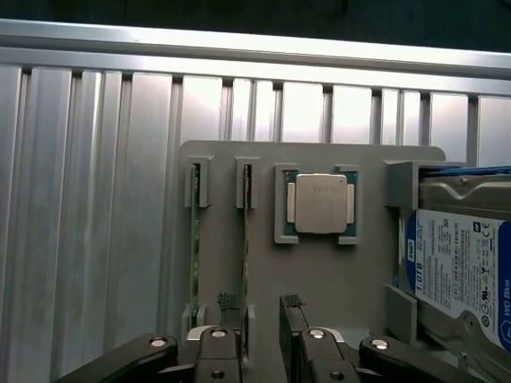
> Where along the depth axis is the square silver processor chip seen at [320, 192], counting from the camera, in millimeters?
Approx. 256 millimeters
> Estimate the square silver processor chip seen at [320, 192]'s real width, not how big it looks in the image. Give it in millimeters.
Approx. 37 millimeters
